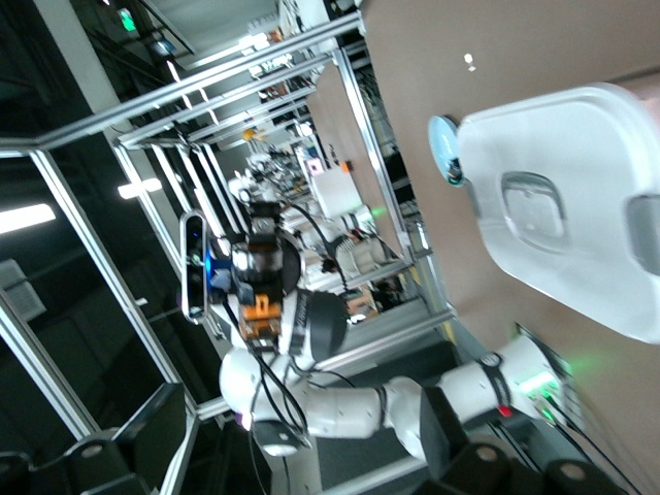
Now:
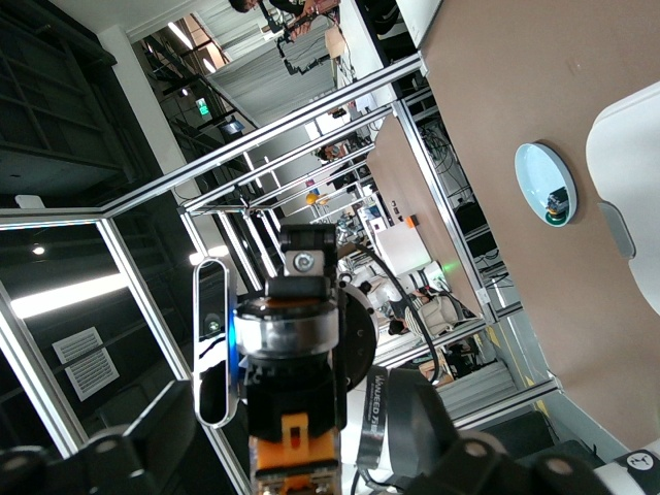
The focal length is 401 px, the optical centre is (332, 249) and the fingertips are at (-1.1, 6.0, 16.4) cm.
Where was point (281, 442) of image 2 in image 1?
[255, 307]
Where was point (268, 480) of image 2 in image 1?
[250, 323]
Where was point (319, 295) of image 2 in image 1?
[272, 243]
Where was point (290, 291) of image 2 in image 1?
[258, 240]
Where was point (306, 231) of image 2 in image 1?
[264, 206]
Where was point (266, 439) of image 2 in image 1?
[248, 306]
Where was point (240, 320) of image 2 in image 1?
[236, 254]
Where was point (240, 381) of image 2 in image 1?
[235, 282]
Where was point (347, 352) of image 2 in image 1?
[285, 272]
